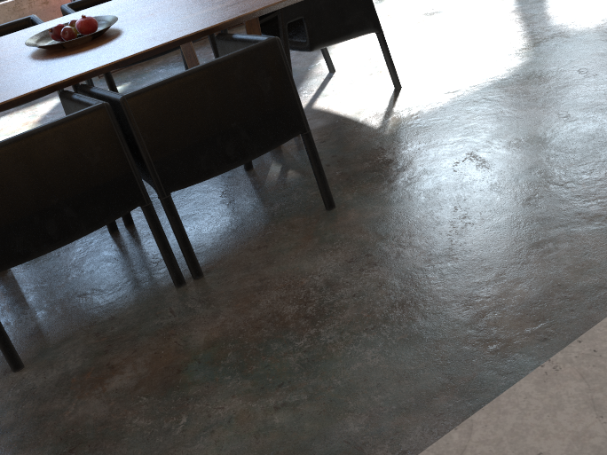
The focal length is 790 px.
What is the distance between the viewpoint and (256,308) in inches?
112

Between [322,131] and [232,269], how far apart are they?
1.31 m

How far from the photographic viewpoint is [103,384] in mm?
2646

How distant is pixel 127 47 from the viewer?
11.3ft

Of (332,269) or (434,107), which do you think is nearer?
(332,269)

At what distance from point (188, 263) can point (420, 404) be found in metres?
1.23

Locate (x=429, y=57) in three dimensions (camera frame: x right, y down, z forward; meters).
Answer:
(0.78, -1.05, 4.88)

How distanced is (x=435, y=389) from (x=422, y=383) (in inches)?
1.9

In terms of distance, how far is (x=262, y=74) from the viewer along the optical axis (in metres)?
3.14

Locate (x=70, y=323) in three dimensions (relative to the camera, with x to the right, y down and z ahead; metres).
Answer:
(-0.89, 0.37, 3.04)

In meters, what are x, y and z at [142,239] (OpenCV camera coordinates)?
(-0.71, 0.06, 3.53)

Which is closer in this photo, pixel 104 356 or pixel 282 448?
pixel 282 448

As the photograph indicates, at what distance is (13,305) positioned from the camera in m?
3.27

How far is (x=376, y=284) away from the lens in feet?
9.19

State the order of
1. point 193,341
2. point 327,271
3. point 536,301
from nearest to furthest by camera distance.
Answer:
1. point 536,301
2. point 193,341
3. point 327,271

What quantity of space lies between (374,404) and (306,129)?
138 cm

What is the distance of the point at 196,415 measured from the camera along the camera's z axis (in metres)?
2.40

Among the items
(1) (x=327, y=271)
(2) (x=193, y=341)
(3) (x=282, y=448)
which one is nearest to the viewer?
(3) (x=282, y=448)

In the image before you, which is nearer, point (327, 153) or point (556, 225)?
point (556, 225)

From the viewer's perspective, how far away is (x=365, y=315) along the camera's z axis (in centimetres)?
265

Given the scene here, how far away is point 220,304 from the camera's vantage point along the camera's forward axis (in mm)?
2917

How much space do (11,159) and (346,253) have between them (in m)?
1.23

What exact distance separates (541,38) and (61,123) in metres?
3.09
